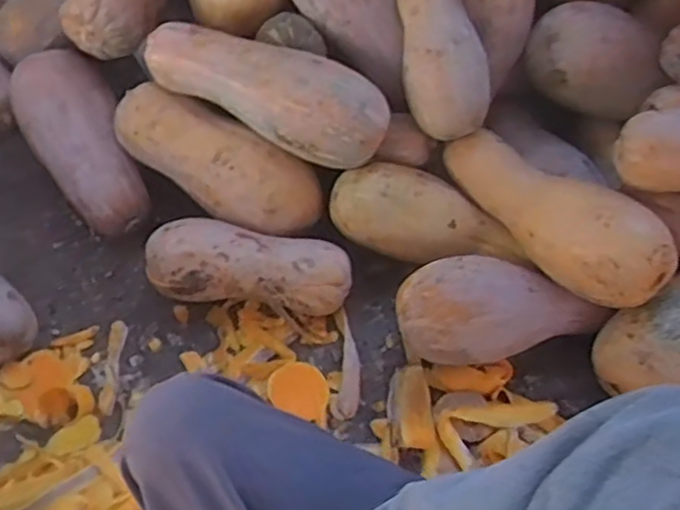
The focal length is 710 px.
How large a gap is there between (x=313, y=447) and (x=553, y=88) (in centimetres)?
85.2

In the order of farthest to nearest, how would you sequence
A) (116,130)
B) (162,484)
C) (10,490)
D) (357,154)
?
(116,130) > (357,154) > (10,490) > (162,484)

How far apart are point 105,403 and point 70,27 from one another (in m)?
0.602

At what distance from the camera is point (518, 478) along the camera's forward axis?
0.340 metres

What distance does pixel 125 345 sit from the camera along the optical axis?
104.9cm

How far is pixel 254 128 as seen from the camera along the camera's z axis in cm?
106.2

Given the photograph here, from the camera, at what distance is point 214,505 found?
49.7 centimetres

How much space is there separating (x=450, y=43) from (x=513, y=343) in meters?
0.451

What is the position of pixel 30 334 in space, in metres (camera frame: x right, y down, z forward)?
(-0.444, 0.113, 1.006)

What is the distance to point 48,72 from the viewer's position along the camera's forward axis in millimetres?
1143

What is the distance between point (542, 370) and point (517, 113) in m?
0.463

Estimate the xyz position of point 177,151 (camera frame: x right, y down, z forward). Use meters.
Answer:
(-0.252, -0.160, 1.093)

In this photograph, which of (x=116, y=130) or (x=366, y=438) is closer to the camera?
(x=366, y=438)

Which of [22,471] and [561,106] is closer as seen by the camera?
[22,471]

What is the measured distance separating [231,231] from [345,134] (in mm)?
222

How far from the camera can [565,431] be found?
0.333 meters

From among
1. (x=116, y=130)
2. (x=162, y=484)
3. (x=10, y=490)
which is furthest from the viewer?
(x=116, y=130)

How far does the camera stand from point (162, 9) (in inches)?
48.16

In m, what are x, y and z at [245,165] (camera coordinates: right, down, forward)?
(-0.142, -0.134, 1.058)

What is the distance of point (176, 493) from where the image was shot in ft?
1.645

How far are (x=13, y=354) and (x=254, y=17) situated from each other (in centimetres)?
67.9

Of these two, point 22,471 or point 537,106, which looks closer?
point 22,471

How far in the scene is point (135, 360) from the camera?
104.0 centimetres
